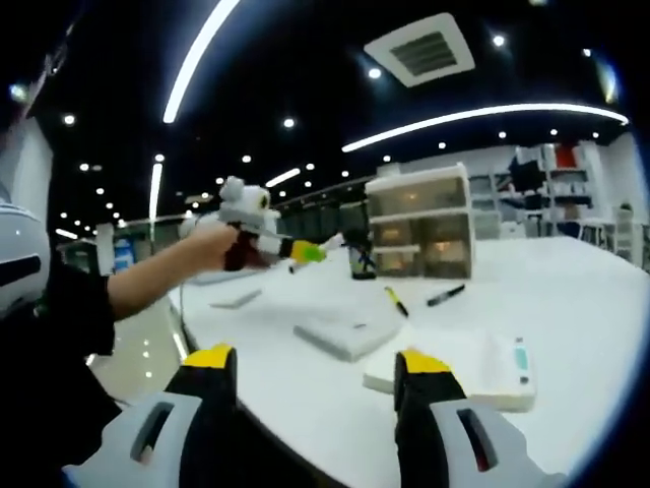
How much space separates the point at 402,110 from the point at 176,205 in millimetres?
5882

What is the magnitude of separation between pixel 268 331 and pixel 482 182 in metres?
5.32

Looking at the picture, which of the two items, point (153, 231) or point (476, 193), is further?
point (153, 231)

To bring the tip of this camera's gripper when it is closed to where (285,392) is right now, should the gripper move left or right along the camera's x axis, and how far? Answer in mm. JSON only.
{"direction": "left", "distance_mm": 40}

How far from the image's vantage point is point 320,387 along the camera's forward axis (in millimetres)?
160

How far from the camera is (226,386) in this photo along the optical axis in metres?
0.07

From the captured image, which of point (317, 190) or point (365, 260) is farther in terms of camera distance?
point (317, 190)

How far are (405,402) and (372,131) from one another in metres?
4.41

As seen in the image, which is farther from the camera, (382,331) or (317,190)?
(317,190)

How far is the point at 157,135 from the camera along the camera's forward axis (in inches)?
94.11

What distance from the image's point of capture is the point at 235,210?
0.31m

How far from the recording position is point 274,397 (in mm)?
151

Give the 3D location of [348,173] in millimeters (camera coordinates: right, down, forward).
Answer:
(785, -2097, 5460)

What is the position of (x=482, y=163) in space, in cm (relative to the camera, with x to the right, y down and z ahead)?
(386.6, -209.6, 368.0)

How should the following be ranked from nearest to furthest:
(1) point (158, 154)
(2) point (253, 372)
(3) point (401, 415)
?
(3) point (401, 415) → (2) point (253, 372) → (1) point (158, 154)

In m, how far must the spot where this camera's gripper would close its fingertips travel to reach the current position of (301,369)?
0.09

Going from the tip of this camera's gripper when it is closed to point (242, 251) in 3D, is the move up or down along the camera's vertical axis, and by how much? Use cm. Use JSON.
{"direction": "up", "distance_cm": 5.6}

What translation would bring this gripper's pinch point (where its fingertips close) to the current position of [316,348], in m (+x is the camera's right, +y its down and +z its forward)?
(-0.015, 0.056, 0.104)

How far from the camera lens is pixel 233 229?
31.0cm

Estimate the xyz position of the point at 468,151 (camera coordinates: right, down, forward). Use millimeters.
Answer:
(3623, -2424, 3885)

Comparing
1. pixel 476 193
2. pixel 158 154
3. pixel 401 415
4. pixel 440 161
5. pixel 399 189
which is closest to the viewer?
pixel 401 415

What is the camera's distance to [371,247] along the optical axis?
51.7 cm

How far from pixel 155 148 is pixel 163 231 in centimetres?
294.2

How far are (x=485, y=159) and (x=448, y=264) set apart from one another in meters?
5.38

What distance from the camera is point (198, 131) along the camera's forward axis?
8.984 feet

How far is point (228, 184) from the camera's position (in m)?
0.30

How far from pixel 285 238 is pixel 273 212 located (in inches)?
24.50
